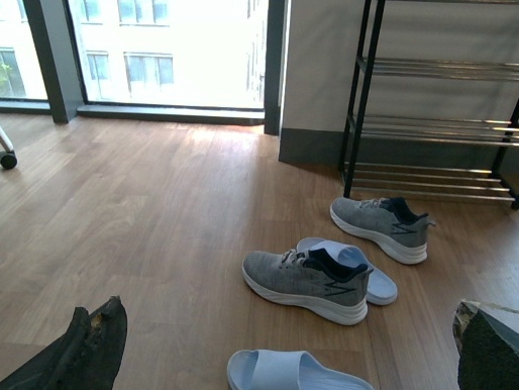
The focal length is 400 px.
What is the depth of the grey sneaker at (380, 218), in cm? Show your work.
Real size ≈ 22.5 cm
Edge pixels: (342, 197), (426, 244)
Apparent size = sqrt((426 - 342)^2 + (244 - 197)^2) = 96 px
Distance = focal length * real size / apparent size = 400 * 22.5 / 96 = 93.8 cm
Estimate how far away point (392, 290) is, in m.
0.80
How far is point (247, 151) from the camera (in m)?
1.43
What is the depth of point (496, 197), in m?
1.13
